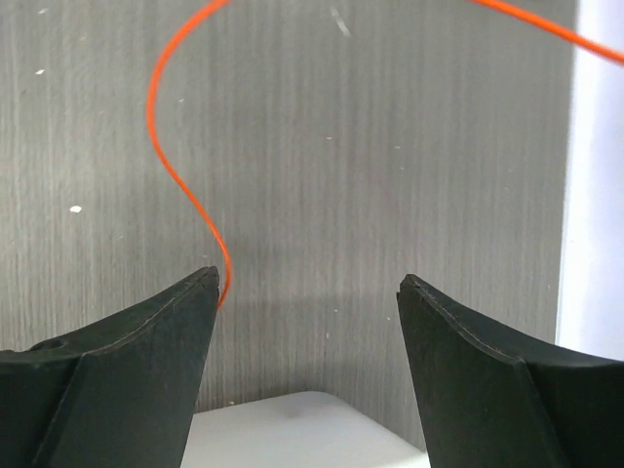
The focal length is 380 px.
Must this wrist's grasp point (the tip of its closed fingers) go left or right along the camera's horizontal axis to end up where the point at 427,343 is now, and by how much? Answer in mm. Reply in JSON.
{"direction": "right", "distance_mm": 36}

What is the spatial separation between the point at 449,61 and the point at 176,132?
0.874 feet

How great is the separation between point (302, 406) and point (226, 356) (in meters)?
0.066

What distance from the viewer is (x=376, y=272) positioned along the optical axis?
34.0 centimetres

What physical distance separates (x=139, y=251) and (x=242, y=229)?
0.071 meters

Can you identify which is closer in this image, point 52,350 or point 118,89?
point 52,350

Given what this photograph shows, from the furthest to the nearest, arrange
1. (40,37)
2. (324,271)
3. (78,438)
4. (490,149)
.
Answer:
(490,149) → (324,271) → (40,37) → (78,438)

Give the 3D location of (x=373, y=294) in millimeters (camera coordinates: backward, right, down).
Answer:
(-341, 54, 55)

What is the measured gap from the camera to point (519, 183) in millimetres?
425

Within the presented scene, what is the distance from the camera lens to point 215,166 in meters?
0.269

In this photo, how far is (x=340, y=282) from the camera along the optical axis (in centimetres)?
32.4

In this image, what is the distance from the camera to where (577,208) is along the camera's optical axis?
486mm

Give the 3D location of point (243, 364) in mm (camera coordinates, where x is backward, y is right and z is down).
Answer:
(-288, -53, 99)

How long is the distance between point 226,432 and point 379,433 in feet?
0.318

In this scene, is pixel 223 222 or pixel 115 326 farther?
pixel 223 222

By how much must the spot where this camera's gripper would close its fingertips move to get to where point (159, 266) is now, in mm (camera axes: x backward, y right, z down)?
(-107, -101, 4)

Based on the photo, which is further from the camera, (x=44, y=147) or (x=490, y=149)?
(x=490, y=149)

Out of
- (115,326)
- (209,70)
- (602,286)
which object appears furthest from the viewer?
(602,286)

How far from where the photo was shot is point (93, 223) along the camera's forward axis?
236 mm

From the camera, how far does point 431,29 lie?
0.351m

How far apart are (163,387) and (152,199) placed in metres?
0.179

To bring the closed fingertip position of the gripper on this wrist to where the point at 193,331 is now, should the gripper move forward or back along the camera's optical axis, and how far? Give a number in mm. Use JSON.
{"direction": "back", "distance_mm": 28}

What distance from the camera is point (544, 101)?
43.7cm

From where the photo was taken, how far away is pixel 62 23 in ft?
0.727

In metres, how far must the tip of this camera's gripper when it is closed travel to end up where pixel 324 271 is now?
0.167

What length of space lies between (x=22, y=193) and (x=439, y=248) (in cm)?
33.2

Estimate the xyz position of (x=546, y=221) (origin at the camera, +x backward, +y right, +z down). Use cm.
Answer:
(-45.3, 27.9, -1.4)
